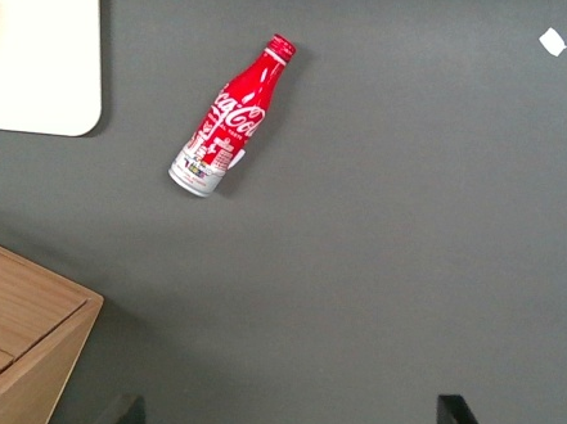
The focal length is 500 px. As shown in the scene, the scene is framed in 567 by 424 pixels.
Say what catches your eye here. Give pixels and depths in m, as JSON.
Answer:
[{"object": "small white scrap", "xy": [552, 44], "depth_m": 0.532}, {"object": "coke bottle", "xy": [232, 120], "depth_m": 0.512}, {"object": "cream tray", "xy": [43, 68], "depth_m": 0.567}]

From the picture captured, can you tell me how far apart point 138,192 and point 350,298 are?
0.929 feet

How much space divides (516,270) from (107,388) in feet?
1.774

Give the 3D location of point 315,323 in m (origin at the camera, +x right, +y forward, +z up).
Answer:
(0.041, 0.613, -0.139)

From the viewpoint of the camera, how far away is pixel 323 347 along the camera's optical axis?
61.9 centimetres

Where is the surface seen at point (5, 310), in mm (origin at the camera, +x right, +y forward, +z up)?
(-277, 508, -99)

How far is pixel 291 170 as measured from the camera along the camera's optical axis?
0.577 metres

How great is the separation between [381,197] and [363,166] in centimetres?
4.2

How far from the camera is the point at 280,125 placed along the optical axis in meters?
0.567

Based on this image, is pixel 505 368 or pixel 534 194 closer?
pixel 534 194

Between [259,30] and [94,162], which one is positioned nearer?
[259,30]

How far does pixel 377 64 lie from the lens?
1.797ft

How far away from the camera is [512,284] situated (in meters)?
0.590

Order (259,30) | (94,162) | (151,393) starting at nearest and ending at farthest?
(259,30), (94,162), (151,393)

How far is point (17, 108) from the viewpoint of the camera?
57.8 centimetres

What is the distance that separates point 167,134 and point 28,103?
15.6 centimetres

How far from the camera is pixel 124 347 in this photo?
634 millimetres

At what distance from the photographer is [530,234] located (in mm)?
576
